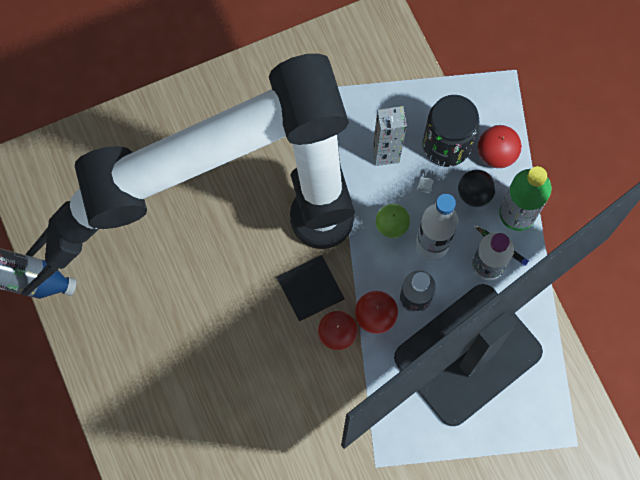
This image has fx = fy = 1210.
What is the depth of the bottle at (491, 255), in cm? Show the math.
Real size: about 5.5 cm
Edge pixels: (478, 248), (507, 263)
Size in the image = sqrt((507 - 478)^2 + (263 - 248)^2) = 33 px
Distance = focal length * real size / size in the image = 1210 * 5.5 / 33 = 201.7 cm
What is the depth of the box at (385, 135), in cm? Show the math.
Real size: about 5.2 cm
Edge pixels: (374, 134), (404, 137)
Size in the image = sqrt((404 - 374)^2 + (137 - 134)^2) = 30 px
Distance = focal length * real size / size in the image = 1210 * 5.2 / 30 = 209.7 cm
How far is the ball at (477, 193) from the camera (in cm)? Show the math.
Real size: about 6.5 cm
Edge pixels: (477, 169), (477, 206)
Size in the image = 206 - 169 = 37 px
Distance = focal length * real size / size in the image = 1210 * 6.5 / 37 = 212.6 cm
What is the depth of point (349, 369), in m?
2.090
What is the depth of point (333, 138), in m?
1.733
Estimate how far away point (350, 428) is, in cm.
170.5
